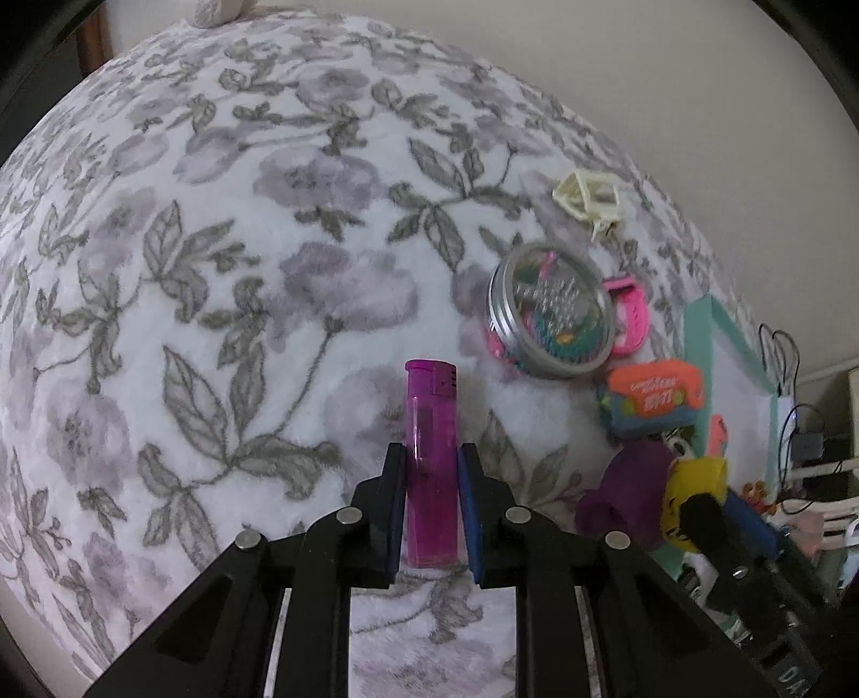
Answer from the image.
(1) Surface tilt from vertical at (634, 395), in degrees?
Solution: 62
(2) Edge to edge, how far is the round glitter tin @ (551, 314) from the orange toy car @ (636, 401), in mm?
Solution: 17
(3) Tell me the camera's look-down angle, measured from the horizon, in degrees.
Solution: 67
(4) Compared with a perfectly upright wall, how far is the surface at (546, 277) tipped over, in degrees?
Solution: 84
